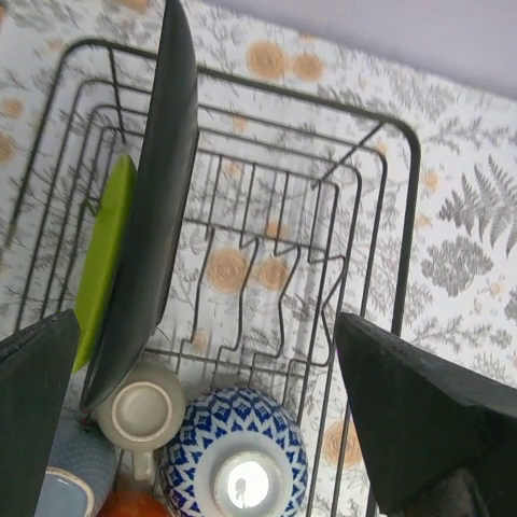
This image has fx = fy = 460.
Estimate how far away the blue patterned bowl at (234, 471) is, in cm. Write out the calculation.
True span ≈ 10.1 cm
Edges: (165, 451), (304, 451)
Span in pixels = 304 - 165 = 139 px
Distance = focal length · true span / span in pixels = 460 · 10.1 / 139 = 33.4 cm
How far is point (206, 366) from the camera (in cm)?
39.3
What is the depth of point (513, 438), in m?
0.06
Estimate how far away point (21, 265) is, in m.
0.38
